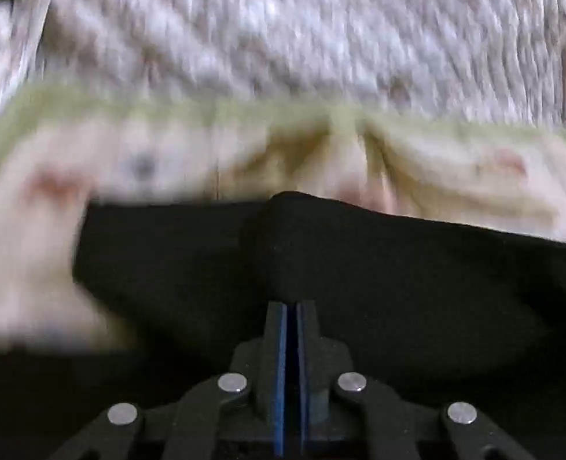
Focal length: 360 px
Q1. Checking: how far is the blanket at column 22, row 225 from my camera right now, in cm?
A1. Depth: 20.6cm.

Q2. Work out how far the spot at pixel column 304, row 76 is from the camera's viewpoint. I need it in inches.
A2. Depth: 16.2in.

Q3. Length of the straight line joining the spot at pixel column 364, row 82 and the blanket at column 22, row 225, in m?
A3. My estimate is 0.416m.

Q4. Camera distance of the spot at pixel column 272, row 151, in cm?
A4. Maybe 32.4cm.

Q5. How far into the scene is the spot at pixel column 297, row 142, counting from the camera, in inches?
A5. 13.2in from the camera.

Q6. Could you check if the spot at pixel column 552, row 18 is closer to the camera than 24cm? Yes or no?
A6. no

